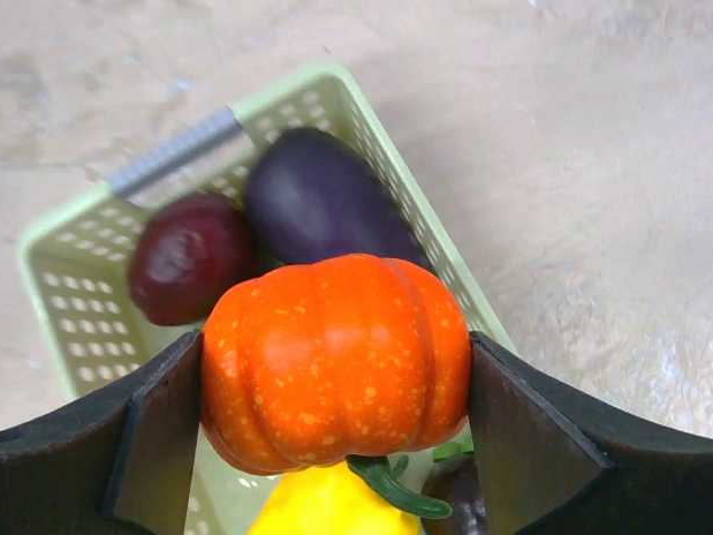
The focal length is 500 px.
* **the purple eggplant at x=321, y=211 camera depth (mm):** 265
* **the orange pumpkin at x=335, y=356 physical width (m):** 0.049
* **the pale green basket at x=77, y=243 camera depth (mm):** 297
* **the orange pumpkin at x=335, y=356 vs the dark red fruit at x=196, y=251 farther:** dark red fruit
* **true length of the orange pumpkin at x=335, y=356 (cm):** 6.9
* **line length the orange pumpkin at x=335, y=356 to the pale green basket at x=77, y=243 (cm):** 24.3
